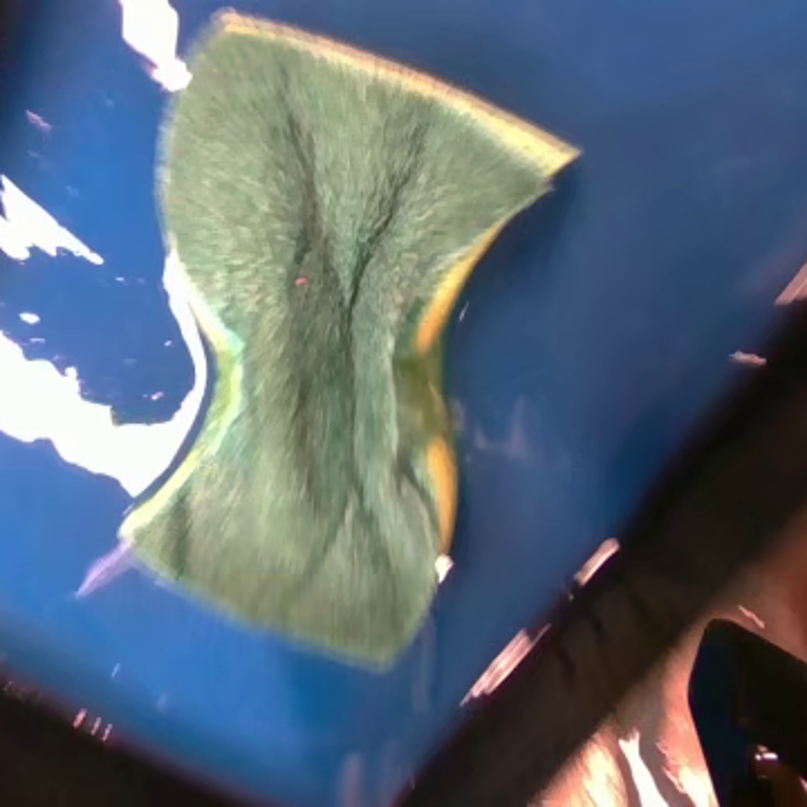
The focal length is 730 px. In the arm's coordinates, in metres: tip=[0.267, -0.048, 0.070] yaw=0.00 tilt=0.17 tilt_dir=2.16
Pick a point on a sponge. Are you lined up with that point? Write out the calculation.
Sponge: at (353, 175)
Going straight down, the gripper lands at: (351, 495)
Error right in the image ≈ 0.000 m
Error up in the image ≈ 0.060 m
Image right, in the arm's axes = (cos(yaw), sin(yaw)) = (cos(0.00), sin(0.00)) = (1.000, 0.000)
Image up, in the arm's axes = (-sin(yaw), cos(yaw)) = (0.000, 1.000)
Move = error right · image right + error up · image up = 0.000 · (1.000, 0.000) + 0.060 · (0.000, 1.000) = (0.000, 0.060) m
New position = tip + move = (0.267, -0.048) + (0.000, 0.060) = (0.267, 0.012) m
Length of the move = √(0.000² + 0.060²) = 0.060 m
Lined up (within 0.02 m)? 0.060 ≥ 0.02, so no
